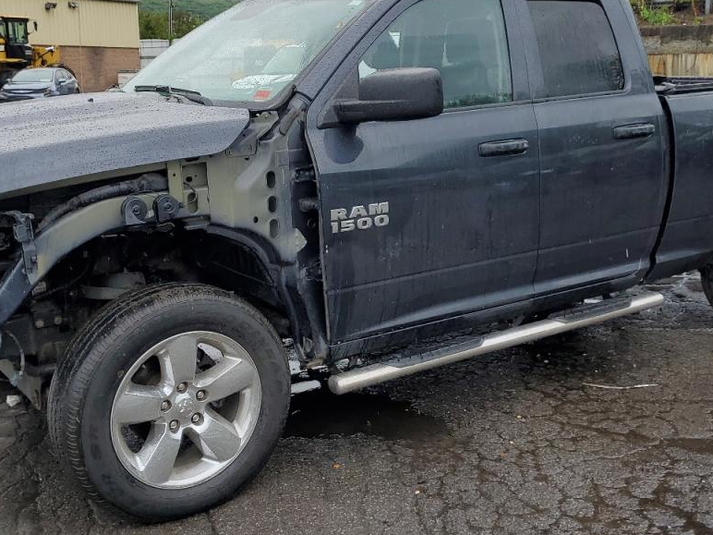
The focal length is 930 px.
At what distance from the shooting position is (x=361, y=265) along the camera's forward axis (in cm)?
366

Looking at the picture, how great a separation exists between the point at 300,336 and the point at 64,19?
41.7m

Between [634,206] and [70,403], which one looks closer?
[70,403]

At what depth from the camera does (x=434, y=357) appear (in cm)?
386

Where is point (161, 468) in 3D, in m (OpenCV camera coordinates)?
(-0.69, 0.71, 3.31)

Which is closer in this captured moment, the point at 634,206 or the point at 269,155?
the point at 269,155

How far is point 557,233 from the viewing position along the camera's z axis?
13.9 feet

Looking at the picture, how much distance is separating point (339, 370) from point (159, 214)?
51.6 inches

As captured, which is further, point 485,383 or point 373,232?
point 485,383

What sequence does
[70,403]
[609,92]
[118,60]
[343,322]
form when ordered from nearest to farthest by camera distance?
[70,403]
[343,322]
[609,92]
[118,60]

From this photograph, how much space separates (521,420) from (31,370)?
2.13 metres

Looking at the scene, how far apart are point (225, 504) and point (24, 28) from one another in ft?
103

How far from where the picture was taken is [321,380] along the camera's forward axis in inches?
184

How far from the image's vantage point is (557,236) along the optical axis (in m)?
4.24

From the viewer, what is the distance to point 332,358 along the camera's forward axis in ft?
12.4

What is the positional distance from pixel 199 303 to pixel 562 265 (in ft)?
6.06

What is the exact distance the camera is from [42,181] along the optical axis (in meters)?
3.01

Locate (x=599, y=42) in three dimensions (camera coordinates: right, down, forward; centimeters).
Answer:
(119, -110, 448)

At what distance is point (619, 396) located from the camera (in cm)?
453

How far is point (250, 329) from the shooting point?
3.42 metres

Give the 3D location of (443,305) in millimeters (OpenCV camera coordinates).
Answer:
(376, 162, 3986)

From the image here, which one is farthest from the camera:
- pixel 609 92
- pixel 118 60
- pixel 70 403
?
pixel 118 60

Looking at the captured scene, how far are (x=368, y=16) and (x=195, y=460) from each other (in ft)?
6.22
